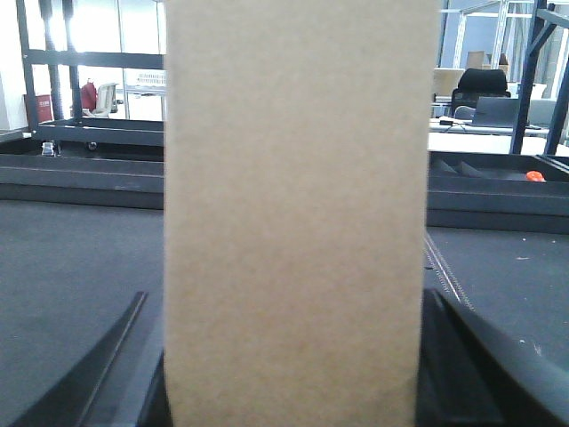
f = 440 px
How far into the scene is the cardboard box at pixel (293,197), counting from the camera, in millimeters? Around 85 mm.
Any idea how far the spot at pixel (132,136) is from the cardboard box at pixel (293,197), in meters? Looks like 1.603 m.
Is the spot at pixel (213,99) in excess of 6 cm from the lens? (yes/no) yes
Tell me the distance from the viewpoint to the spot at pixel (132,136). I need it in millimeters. The camera is 1577 mm from the spot at pixel (132,136).
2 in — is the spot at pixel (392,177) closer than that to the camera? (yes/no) no
